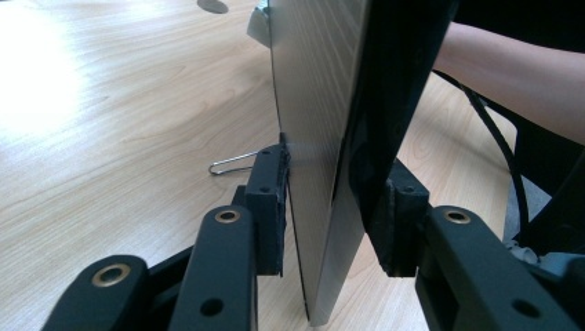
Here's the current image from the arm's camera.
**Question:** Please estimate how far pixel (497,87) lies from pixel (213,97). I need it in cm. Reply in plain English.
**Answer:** A straight line from pixel (497,87) to pixel (213,97) would be 33 cm long.

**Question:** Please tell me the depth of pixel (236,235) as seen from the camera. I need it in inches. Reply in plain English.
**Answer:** Pixel (236,235) lies at roughly 3 in from the camera.

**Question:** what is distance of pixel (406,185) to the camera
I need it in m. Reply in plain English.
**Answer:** The camera sees pixel (406,185) at a depth of 0.08 m.

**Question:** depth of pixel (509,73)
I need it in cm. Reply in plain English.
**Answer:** Pixel (509,73) lies at roughly 34 cm from the camera.

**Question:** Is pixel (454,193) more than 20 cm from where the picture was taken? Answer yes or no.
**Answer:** Yes

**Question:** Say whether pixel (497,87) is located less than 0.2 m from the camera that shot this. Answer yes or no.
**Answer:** No

